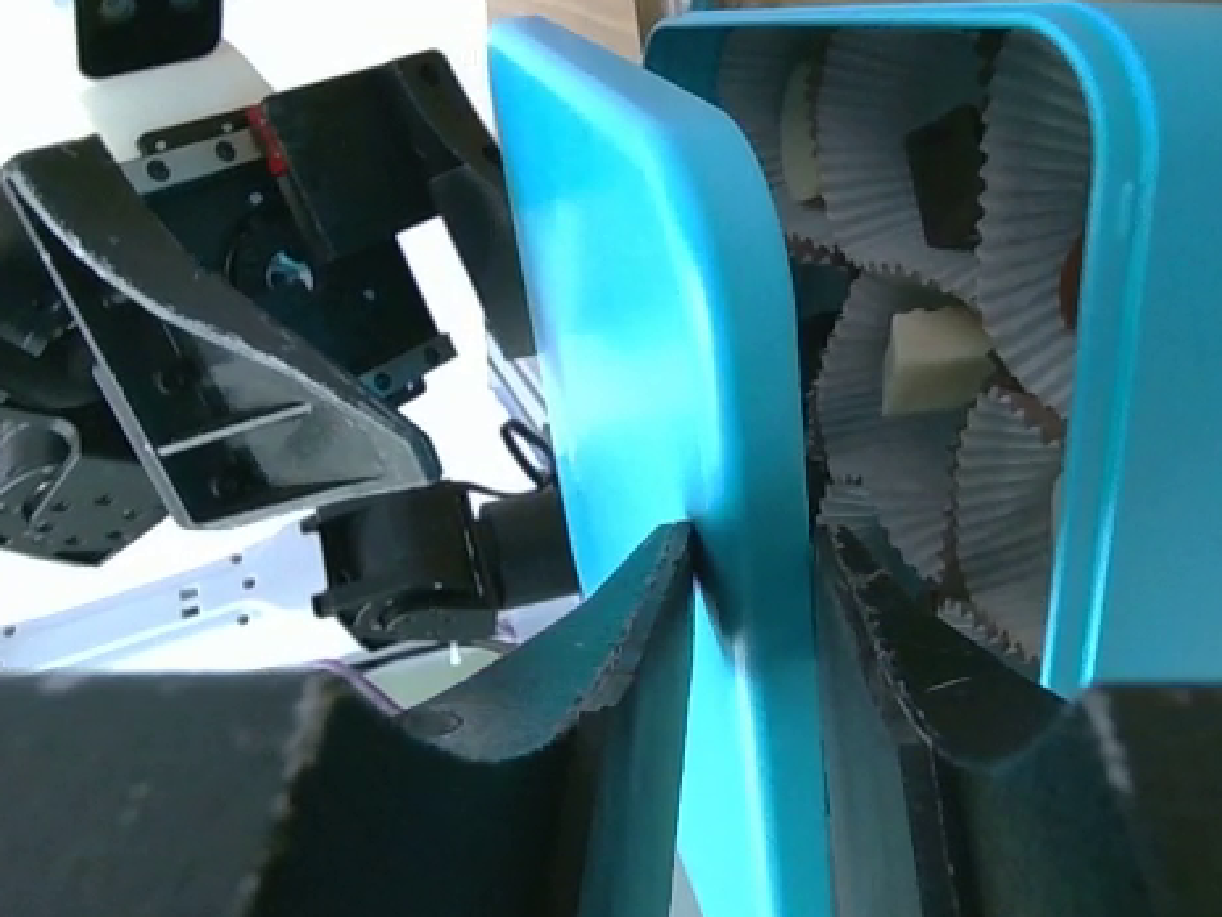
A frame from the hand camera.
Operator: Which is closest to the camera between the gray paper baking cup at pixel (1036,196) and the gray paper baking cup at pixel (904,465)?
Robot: the gray paper baking cup at pixel (1036,196)
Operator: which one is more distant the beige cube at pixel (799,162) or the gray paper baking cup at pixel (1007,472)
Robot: the beige cube
